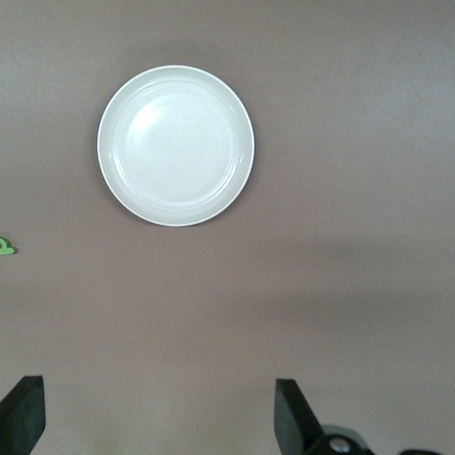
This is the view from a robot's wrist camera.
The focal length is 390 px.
Q: Is the beige plate near [175, 145] small enough across to fit a 400 millimetres opening? Answer yes or no.
A: yes
Q: Along the viewing direction, how far away is the beige plate near [175, 145]?
A: 512 millimetres
